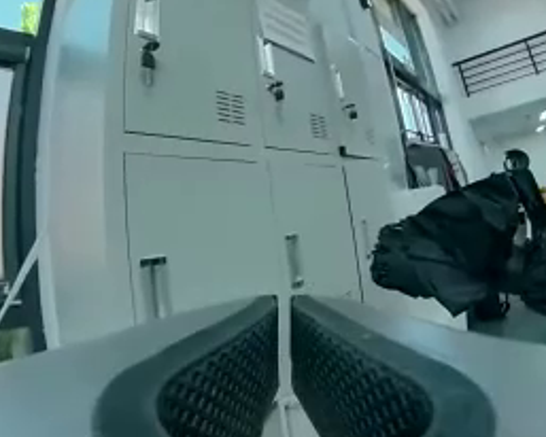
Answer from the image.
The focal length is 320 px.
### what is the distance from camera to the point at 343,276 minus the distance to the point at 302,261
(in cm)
11.2 centimeters

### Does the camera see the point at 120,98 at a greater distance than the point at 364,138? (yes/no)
No

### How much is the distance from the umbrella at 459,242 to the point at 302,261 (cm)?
41.9 centimeters

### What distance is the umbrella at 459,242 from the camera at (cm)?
30.9 centimeters

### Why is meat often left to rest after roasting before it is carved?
Resting helps the meat keep more of its juices when it is cut.

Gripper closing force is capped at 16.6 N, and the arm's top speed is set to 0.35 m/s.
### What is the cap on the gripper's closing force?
16.6 N

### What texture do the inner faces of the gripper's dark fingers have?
They have a bumpy, grid-like texture.

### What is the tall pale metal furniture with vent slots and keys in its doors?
Lockers

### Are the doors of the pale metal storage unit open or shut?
Shut

